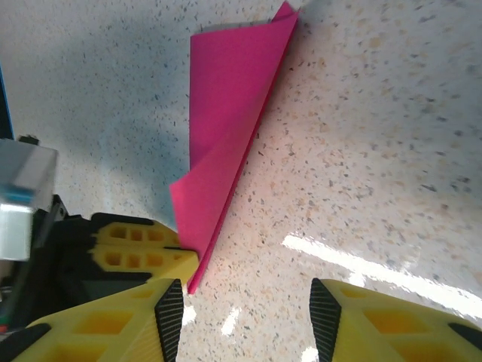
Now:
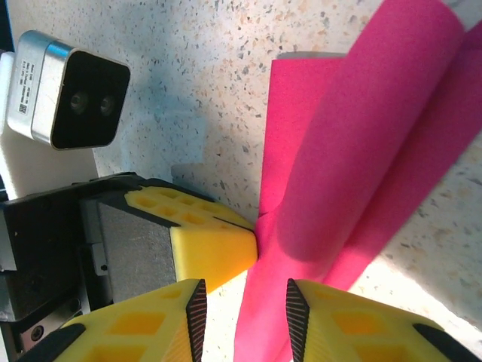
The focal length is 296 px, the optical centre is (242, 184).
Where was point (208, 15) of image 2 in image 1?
out of view
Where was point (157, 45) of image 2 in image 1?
[109, 15]
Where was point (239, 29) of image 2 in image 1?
out of view
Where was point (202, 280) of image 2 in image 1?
on the gripper
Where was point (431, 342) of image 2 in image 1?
on the gripper
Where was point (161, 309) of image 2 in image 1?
on the gripper
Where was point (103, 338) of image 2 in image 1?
on the gripper
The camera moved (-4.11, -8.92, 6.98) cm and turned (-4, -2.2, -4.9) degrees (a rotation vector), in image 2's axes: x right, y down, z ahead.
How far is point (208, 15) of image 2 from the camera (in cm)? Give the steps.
Match in image 1: out of view, so can't triangulate
Depth ≈ 14.2 cm
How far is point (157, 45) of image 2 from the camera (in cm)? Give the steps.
Match in image 1: (109, 15)
Lens distortion: small
Without the rotation = (109, 15) rotated by (4, 2.2, 4.9) degrees = (133, -21)
Parallax in y = -21 - 45 = -66 px
Pixels from centre = -21 - 184 = -205 px
Depth = (focal length × move down - pixels from centre × move ahead) / parallax = (296 × (-8.92) - (-205) × 6.98) / (-66) = (-2640.32 - (-1430.9)) / (-66) = -1209.42 / (-66) = 18.3 cm
